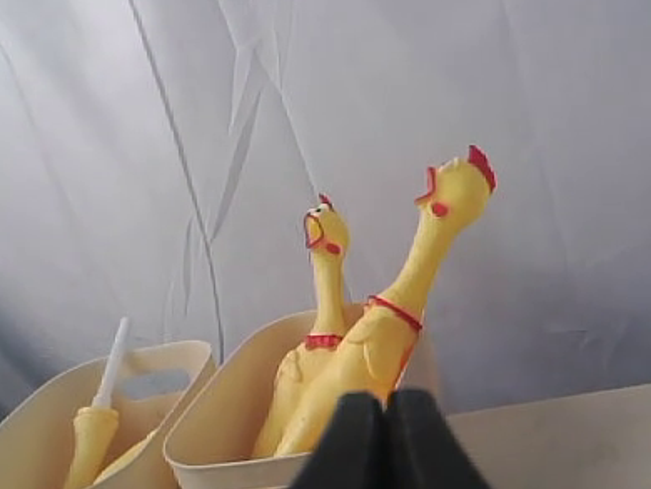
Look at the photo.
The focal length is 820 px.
Of pixel <242, 312> and pixel <588, 474>, nearest the camera position is pixel <588, 474>.
The picture puts pixel <423, 9> at a depth of 800 millimetres.
The estimated distance from pixel <154, 272> to pixel <588, 474> is 569 millimetres.
